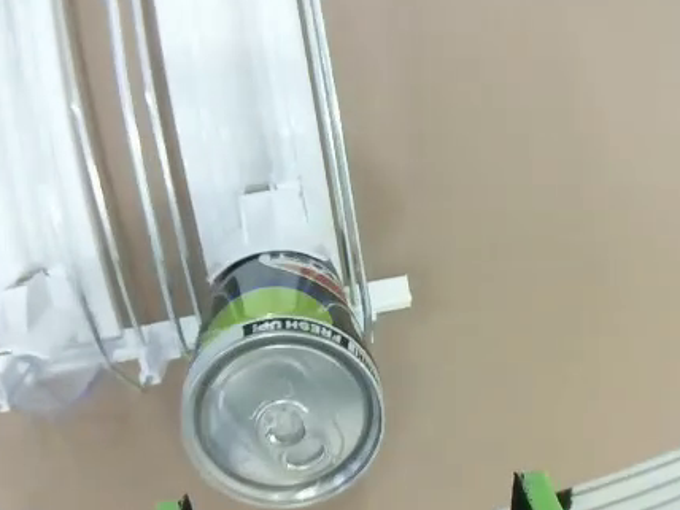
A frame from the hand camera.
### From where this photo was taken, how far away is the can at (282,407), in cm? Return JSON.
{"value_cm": 14.9}

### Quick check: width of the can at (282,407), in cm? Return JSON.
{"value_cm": 5.0}

